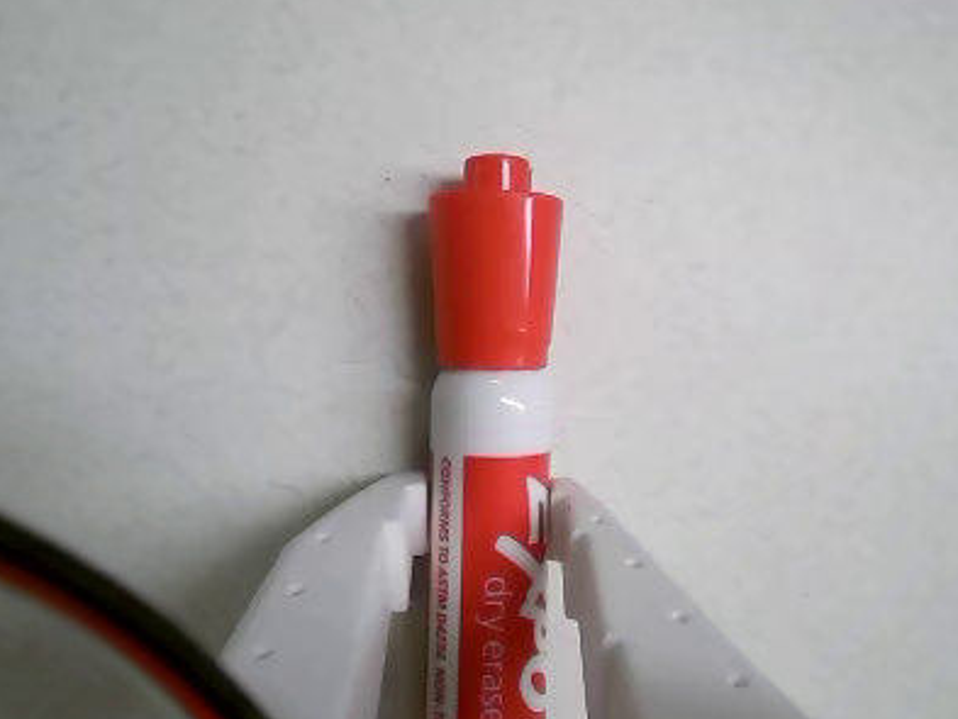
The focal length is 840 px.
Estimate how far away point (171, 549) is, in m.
0.13
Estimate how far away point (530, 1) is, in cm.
12.8
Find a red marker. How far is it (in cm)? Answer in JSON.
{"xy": [498, 264], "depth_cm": 12.3}
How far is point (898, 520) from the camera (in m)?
0.15
